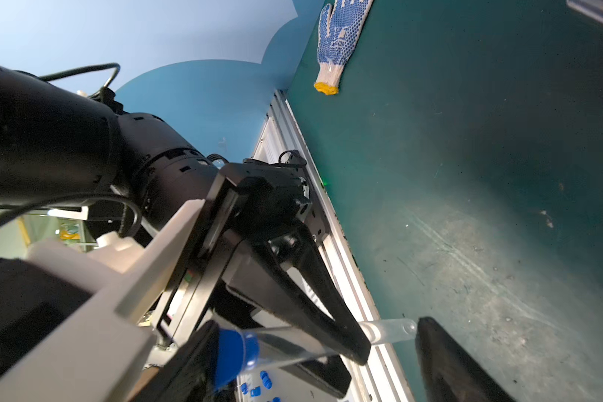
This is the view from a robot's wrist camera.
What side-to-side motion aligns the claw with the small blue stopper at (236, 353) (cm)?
Left by 2.9 centimeters.
